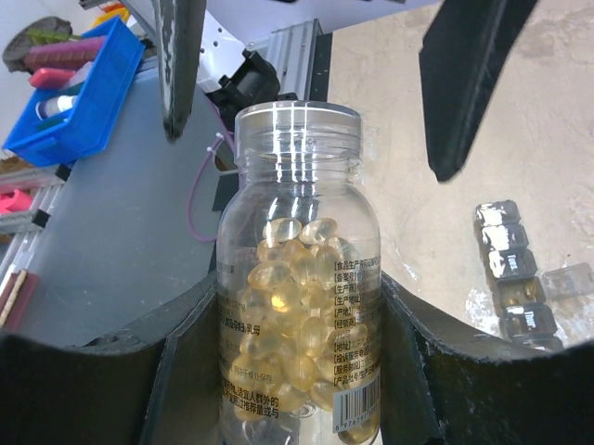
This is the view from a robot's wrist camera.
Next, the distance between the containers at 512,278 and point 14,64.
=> about 1896 mm
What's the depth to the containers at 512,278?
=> about 348 mm
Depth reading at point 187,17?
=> about 109 mm
